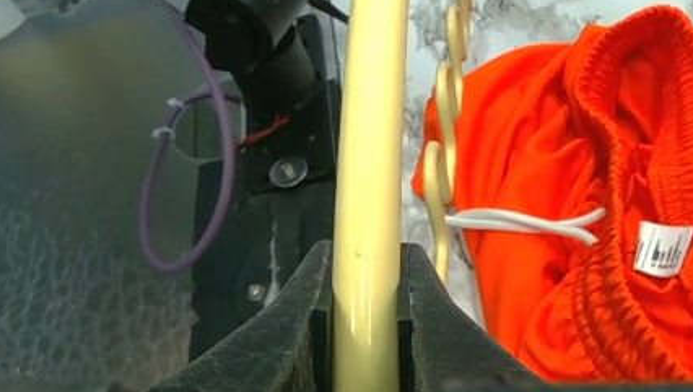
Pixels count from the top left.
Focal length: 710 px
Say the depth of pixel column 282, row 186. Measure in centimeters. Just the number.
54
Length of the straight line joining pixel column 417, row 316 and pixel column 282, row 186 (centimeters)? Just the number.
44
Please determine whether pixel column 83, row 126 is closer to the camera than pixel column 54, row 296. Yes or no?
No.
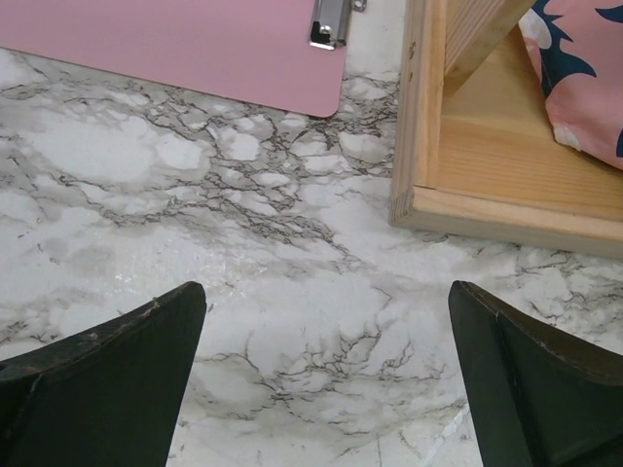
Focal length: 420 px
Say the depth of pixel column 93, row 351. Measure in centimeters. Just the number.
9
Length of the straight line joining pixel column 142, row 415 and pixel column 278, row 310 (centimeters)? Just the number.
19
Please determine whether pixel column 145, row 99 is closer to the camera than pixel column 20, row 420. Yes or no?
No.
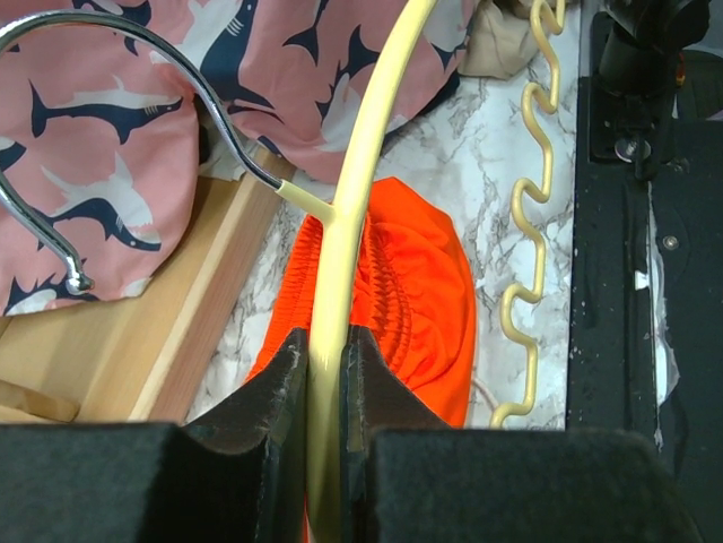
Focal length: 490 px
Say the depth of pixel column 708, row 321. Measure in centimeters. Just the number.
37
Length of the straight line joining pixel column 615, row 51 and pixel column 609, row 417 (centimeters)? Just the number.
32
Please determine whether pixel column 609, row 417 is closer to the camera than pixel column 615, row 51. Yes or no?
Yes.
